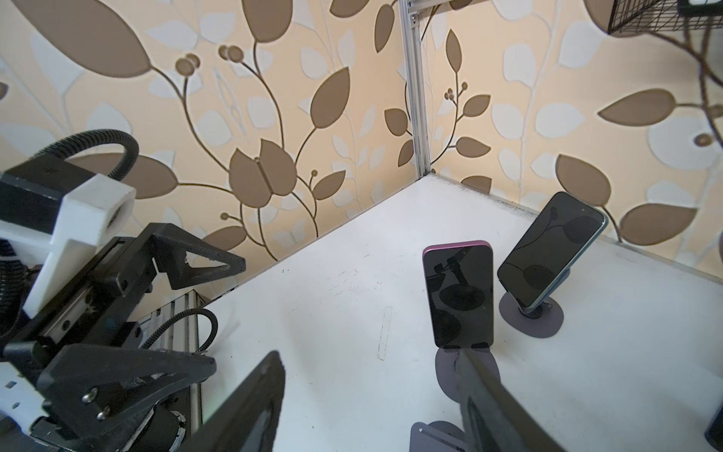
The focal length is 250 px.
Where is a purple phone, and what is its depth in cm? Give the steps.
Location: (459, 293)
Edges: (428, 297), (492, 293)
Apparent size = √((492 - 428)² + (297 - 293)²) = 64 px
Real size ≈ 7.0 cm
Distance = focal length × real size / apparent size = 250 × 7.0 / 64 = 27.3 cm
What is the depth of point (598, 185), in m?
0.474
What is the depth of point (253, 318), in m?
0.508
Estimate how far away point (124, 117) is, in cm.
44.3
